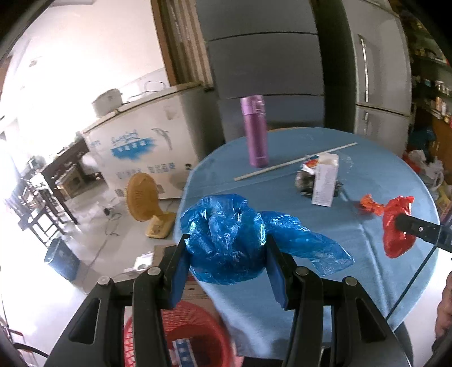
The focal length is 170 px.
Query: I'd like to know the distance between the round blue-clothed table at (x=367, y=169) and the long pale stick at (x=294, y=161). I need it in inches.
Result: Somewhere around 10.7 inches.
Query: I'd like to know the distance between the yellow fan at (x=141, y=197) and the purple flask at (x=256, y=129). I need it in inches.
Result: Somewhere around 35.1 inches.
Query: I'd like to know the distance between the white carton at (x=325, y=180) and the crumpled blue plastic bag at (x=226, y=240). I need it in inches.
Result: Somewhere around 12.7 inches.
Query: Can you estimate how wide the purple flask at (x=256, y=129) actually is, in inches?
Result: The purple flask at (x=256, y=129): about 2.6 inches.
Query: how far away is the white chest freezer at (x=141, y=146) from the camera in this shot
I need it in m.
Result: It's about 1.151 metres away.
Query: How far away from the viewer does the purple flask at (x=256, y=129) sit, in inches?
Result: Somewhere near 18.6 inches.
